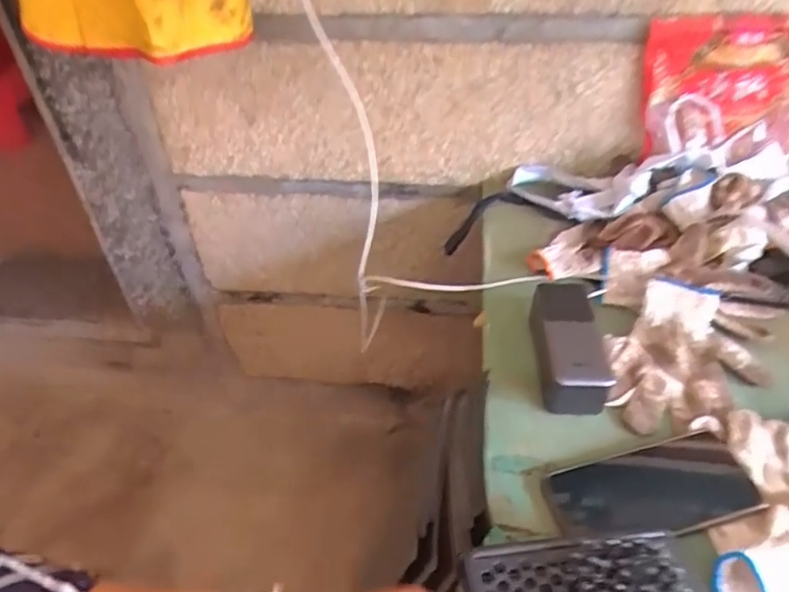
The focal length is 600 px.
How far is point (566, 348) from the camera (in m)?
0.538
